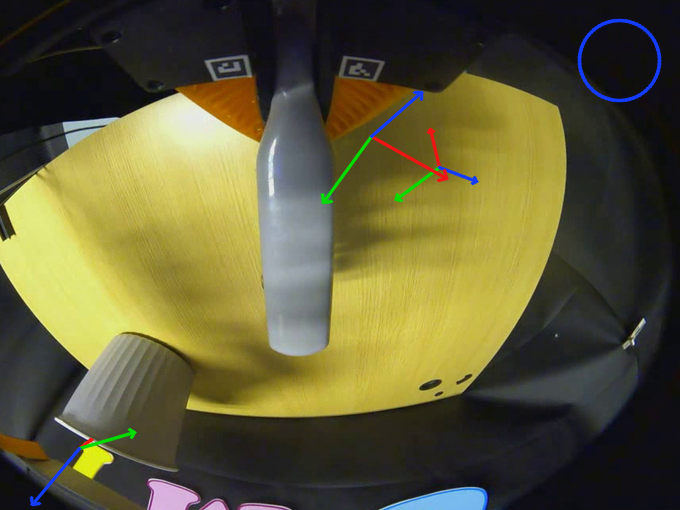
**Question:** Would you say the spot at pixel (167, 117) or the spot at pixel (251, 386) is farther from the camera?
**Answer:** spot at pixel (251, 386)

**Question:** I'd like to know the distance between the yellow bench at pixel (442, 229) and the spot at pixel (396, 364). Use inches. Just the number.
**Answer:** 11.6

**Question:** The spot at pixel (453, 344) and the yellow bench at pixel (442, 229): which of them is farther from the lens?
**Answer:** spot at pixel (453, 344)

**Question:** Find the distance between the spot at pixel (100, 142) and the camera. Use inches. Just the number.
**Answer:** 6.2

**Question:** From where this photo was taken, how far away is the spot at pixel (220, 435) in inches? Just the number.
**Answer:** 16.7

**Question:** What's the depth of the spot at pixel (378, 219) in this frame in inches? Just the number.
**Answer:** 10.3

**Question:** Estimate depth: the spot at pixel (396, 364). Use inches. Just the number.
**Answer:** 16.5

